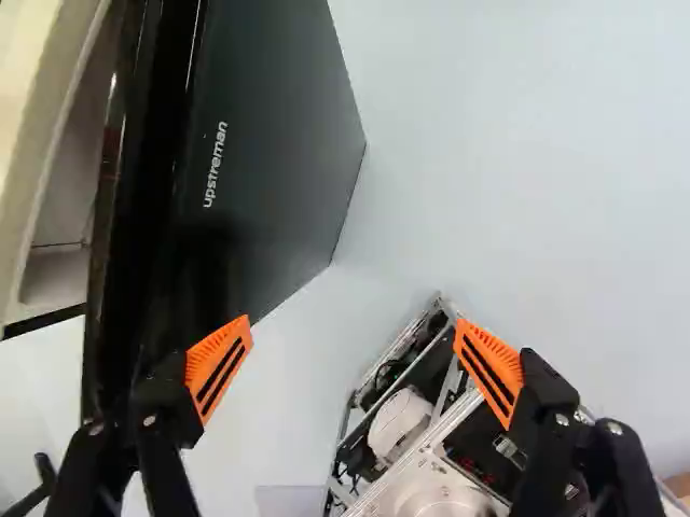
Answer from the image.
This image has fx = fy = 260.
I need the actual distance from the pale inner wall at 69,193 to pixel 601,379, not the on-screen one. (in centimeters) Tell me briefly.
139.5 centimeters
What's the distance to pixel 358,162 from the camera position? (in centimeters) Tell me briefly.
About 84.4 centimeters.
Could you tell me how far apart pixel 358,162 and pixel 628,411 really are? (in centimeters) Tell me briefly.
128.6 centimeters or so.
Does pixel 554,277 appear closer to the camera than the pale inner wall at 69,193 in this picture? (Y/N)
N
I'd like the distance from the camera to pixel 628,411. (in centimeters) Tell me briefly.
Maybe 88.2 centimeters.
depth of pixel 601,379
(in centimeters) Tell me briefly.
Its depth is about 88.0 centimeters.
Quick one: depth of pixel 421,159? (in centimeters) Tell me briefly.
86.7 centimeters, roughly.
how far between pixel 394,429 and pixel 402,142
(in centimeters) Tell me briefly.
It's about 83.9 centimeters.
